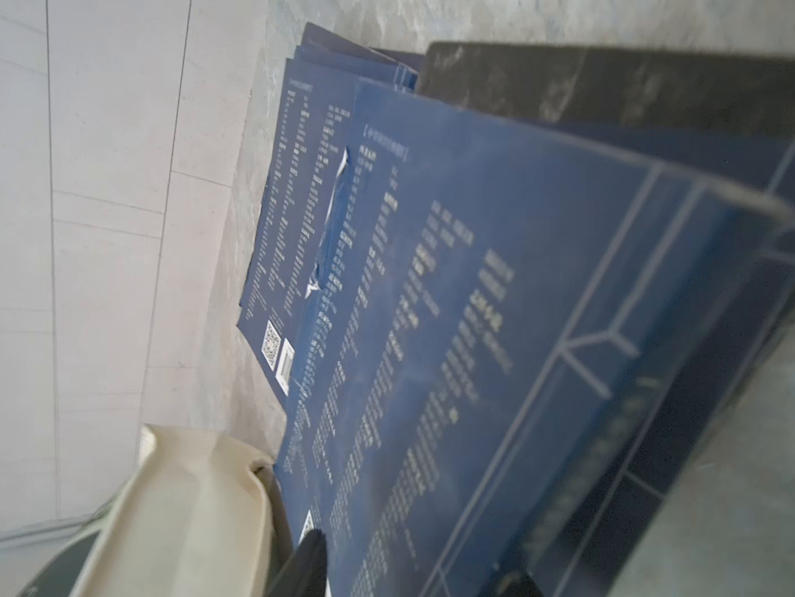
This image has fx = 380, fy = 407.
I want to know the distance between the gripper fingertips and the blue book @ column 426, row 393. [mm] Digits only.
34
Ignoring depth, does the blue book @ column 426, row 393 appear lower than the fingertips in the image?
no
